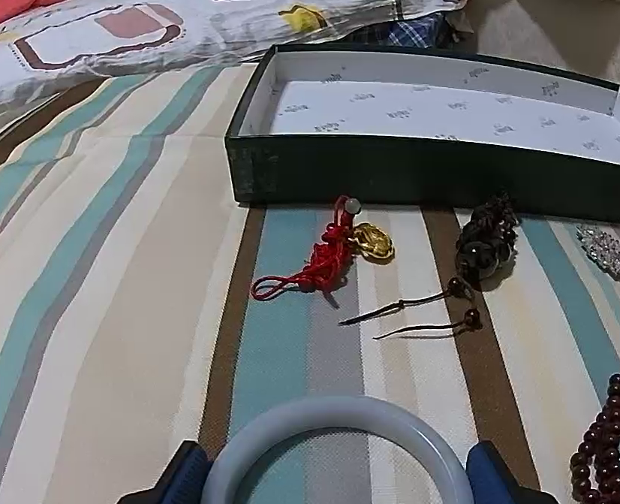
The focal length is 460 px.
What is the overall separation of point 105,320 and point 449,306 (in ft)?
0.430

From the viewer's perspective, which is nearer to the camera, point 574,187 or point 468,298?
point 468,298

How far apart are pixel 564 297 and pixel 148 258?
177mm

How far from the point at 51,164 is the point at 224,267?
0.605ft

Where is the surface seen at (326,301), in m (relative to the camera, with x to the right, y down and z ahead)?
(0.006, 0.018, 0.170)

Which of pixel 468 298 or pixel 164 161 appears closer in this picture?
pixel 468 298

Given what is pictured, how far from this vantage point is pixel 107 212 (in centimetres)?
22.7

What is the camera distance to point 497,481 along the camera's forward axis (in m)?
0.088

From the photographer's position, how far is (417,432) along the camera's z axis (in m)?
0.119

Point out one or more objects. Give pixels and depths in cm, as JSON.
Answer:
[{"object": "green box", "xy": [413, 168], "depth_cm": 21.0}, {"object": "gold charm", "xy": [376, 244], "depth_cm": 19.0}, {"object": "patterned quilt", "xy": [37, 50], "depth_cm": 55.4}]

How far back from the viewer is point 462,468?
11.0 cm

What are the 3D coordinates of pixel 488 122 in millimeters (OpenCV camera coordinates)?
(130, -101, 321)

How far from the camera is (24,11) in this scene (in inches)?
60.39

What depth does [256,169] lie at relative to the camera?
0.212 meters

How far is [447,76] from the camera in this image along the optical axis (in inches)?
14.83

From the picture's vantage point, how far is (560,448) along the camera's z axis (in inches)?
4.61

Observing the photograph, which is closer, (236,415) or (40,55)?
(236,415)

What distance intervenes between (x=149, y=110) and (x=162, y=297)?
231 mm
